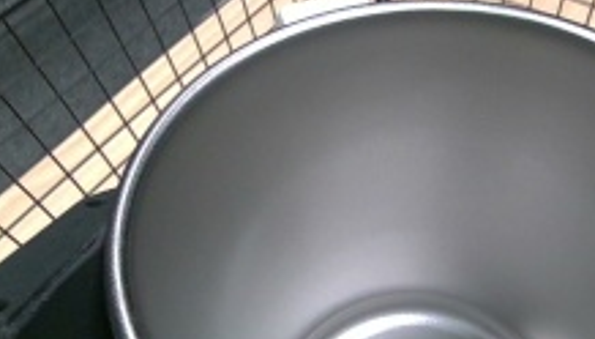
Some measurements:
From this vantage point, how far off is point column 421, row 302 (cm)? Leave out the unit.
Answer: 12
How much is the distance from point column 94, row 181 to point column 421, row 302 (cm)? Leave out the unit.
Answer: 26
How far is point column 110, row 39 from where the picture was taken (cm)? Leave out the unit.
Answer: 139
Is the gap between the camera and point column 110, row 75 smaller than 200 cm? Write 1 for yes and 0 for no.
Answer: 1
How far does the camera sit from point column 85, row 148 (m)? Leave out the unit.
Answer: 0.36
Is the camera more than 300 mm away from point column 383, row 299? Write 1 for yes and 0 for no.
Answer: 0
